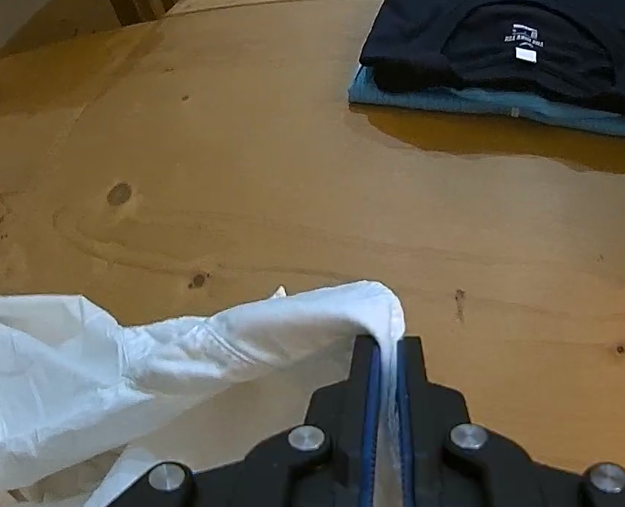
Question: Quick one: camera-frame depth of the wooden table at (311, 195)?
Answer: 33.3 cm

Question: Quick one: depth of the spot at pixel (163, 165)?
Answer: 39.7 cm

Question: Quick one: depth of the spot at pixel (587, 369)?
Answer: 21.7 cm

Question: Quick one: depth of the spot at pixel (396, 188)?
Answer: 31.8 cm

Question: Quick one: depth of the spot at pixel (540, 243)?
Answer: 26.6 cm

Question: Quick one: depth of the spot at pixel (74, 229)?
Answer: 38.6 cm

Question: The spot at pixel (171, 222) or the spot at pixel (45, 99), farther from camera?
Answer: The spot at pixel (45, 99)

